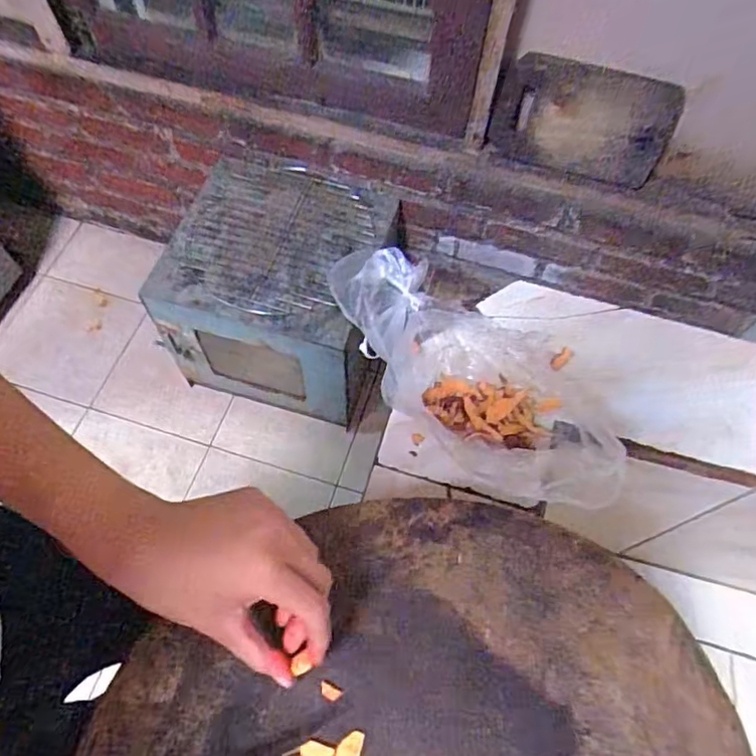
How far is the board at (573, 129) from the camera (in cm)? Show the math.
Opposite edges: (496, 99), (671, 139)
True size ~ 31.6 cm
Size in the image = sqrt((671 - 496)**2 + (139 - 99)**2) = 180 px
Focal length ~ 570 px
Distance from the camera = focal length * true size / size in the image = 570 * 31.6 / 180 = 100.1 cm
